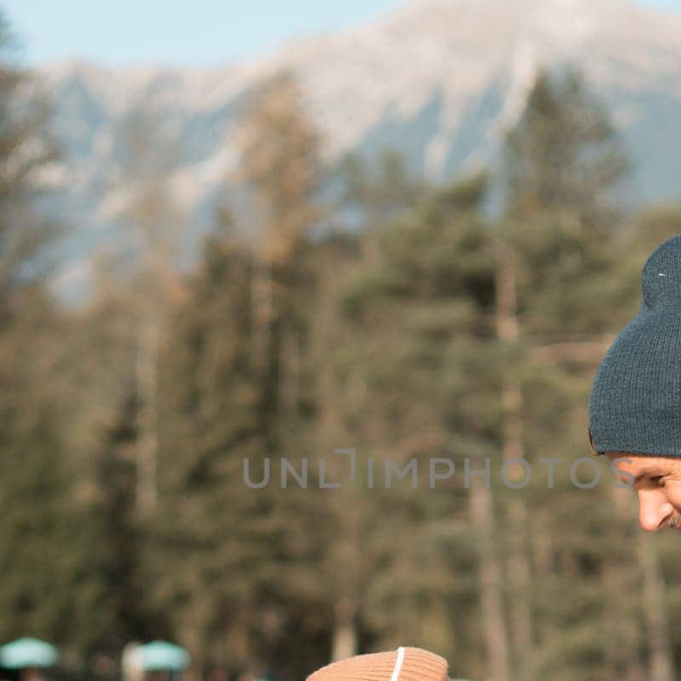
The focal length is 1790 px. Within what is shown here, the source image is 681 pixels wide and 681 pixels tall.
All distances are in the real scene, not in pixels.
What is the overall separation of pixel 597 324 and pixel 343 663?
97.8 feet

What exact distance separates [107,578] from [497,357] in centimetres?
1300

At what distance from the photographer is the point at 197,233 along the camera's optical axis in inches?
1862

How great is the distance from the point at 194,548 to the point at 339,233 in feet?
31.0

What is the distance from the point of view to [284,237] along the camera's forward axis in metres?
43.4

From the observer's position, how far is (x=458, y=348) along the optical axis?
31.9 meters

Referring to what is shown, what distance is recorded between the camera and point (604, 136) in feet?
126

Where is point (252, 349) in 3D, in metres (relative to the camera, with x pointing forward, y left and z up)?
(40.56, 1.97, -0.21)

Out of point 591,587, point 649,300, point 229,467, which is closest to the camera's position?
point 649,300

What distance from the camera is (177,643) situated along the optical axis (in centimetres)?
3990

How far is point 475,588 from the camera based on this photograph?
3475 cm

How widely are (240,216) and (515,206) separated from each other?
30.6 ft

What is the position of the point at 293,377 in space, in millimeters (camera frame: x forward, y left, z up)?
(41818, 1094, -863)

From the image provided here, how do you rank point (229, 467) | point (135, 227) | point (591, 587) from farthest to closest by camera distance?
1. point (135, 227)
2. point (229, 467)
3. point (591, 587)

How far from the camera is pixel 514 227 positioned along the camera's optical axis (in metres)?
32.3

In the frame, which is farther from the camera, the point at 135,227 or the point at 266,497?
the point at 135,227

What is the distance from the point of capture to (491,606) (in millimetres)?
33622

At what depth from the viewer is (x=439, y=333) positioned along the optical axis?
107 ft

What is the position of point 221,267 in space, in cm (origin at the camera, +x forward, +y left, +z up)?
(4130, 272, 166)

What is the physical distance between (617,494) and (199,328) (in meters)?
12.1

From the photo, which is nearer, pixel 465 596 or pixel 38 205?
pixel 465 596

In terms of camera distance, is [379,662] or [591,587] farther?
[591,587]

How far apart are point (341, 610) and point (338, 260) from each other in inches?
352
